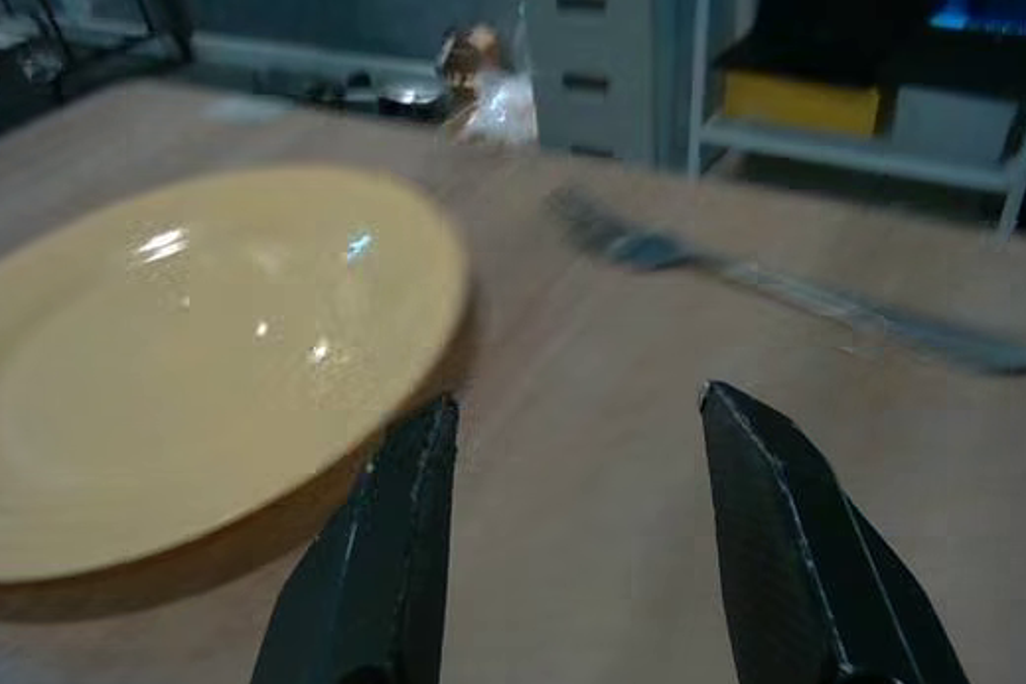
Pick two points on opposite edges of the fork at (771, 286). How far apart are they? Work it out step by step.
Physical size ≈ 16.0 cm
Edge pixels: (554, 212), (1025, 373)
Size in pixels = sqrt((1025 - 554)^2 + (373 - 212)^2) = 498 px
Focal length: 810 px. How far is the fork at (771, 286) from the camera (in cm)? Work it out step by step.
Depth = focal length * physical size / size in pixels = 810 * 16.0 / 498 = 26.0 cm
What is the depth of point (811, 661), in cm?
6.8
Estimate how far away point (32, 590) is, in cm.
19.3
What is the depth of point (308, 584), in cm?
7.5
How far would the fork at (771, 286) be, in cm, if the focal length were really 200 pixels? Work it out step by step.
Depth = focal length * physical size / size in pixels = 200 * 16.0 / 498 = 6.4 cm
